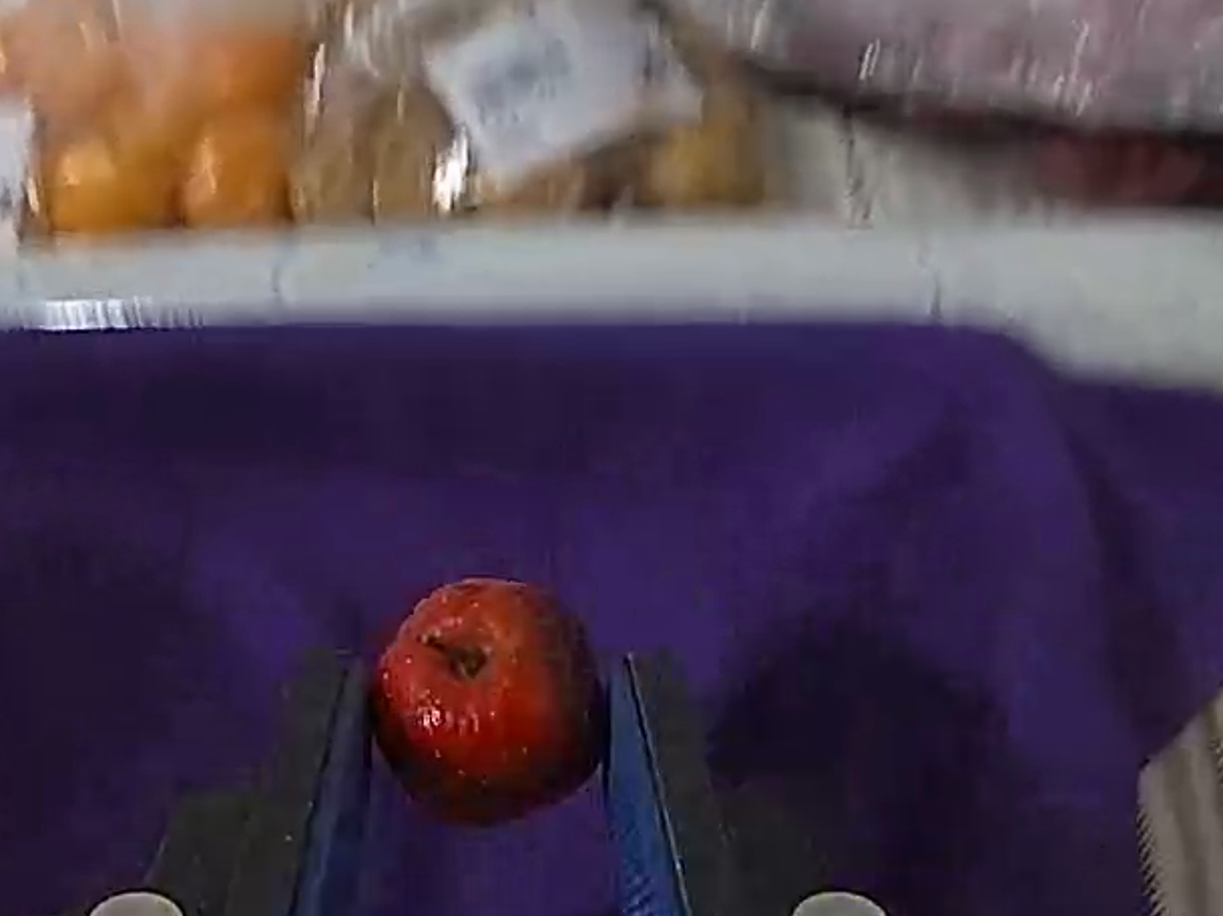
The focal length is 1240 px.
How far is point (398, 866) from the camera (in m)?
0.168
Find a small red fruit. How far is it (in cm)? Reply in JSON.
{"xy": [488, 708], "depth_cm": 11.3}
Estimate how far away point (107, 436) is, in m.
0.233
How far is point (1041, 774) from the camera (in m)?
0.138
